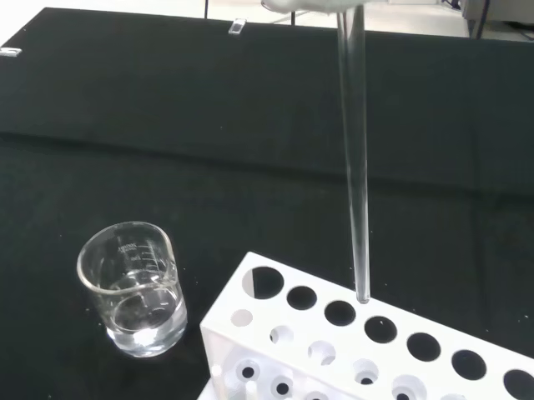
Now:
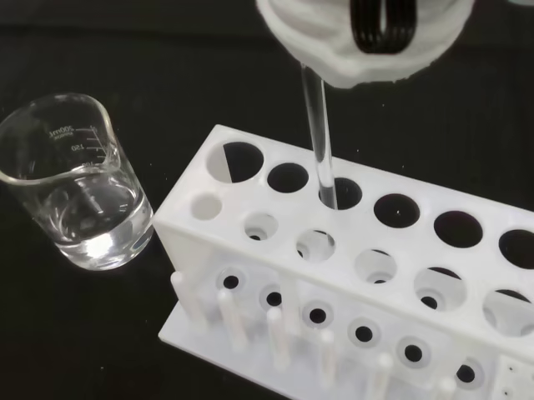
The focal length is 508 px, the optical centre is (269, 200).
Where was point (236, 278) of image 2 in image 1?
[252, 369]
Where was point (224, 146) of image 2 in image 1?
[253, 269]
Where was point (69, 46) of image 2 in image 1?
[120, 162]
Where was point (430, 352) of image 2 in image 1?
out of view
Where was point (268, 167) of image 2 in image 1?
[287, 289]
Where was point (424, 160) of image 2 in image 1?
[403, 279]
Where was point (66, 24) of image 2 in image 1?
[117, 143]
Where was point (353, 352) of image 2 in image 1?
out of view
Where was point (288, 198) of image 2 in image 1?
[301, 314]
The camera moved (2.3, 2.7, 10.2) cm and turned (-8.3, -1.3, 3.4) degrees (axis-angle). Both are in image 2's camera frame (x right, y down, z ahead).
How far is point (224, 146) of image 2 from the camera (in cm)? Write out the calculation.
Match in image 1: (253, 269)
Lens distortion: small
Without the rotation = (253, 269) rotated by (8.3, 1.3, -3.4) degrees = (267, 195)
Disparity in y = 195 - 146 = 49 px
Pixels from centre = 195 - 200 = -5 px
Depth = (focal length * move down - pixels from centre * move ahead) / disparity = (508 * 2.7 - (-5) * 10.2) / 49 = (1371.6 - (-51)) / 49 = 1422.6 / 49 = 29.0 cm
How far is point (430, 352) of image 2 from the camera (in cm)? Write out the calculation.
Match in image 1: out of view, so can't triangulate
Depth by eye ≈ 28.9 cm
